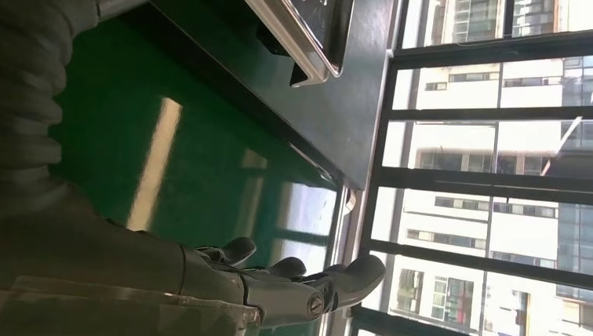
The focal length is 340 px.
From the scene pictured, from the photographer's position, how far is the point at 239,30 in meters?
0.33

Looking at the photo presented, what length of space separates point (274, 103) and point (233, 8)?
112mm

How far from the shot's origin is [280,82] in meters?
0.40

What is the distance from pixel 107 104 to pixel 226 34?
125mm

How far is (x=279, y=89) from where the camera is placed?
1.323 ft

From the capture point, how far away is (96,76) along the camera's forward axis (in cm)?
25.9

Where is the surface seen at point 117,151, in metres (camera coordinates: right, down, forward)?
(-0.150, -0.013, 0.279)

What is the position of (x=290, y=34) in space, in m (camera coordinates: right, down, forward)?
(-0.005, -0.110, 0.282)

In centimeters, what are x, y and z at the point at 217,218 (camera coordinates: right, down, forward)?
(-9.3, 6.0, 39.7)

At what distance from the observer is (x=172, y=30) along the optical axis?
27.9cm

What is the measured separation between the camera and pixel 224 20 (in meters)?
0.32

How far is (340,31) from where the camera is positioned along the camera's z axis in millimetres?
343

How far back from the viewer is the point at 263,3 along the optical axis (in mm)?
248

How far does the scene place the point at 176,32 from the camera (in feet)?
0.92
